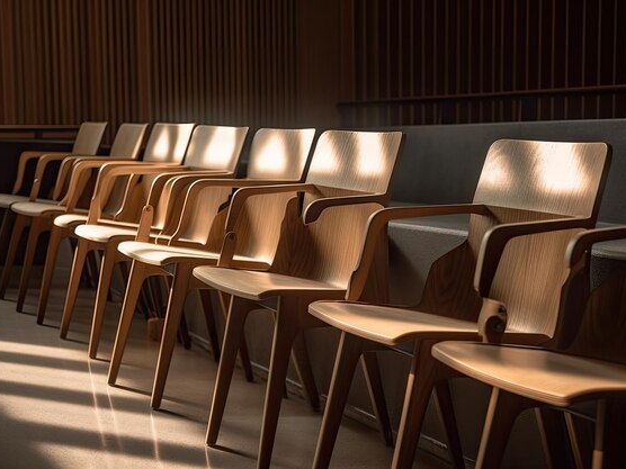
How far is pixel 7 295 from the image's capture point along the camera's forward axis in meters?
6.37

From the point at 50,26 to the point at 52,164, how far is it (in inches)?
82.1

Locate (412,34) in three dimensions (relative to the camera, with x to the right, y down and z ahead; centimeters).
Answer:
(75, -150, 820)

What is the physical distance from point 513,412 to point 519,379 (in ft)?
0.74

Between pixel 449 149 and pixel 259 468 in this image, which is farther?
pixel 449 149

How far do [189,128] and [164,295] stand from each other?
87 centimetres

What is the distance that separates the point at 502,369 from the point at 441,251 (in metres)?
1.13

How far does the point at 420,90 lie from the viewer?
8.20 meters

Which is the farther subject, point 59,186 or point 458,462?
point 59,186

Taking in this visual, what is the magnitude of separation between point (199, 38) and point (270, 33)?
2.05ft

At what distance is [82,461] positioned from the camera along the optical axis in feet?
10.0

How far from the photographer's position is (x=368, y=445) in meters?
3.26

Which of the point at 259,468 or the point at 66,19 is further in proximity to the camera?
the point at 66,19

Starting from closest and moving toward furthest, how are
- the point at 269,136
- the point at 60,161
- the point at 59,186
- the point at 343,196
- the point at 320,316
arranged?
the point at 320,316 < the point at 343,196 < the point at 269,136 < the point at 59,186 < the point at 60,161

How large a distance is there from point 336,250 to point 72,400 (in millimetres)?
1127

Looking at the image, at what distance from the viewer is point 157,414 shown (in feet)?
11.9

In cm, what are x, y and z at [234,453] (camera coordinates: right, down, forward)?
(-23, 63, 316)

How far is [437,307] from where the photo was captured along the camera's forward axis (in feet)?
9.44

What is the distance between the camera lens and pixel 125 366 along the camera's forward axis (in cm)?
442

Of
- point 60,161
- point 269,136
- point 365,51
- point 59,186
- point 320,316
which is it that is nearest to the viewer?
point 320,316

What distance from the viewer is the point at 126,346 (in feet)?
15.8

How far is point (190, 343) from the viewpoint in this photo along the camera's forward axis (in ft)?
16.0

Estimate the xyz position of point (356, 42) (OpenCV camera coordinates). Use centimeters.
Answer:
(34, -153, 869)
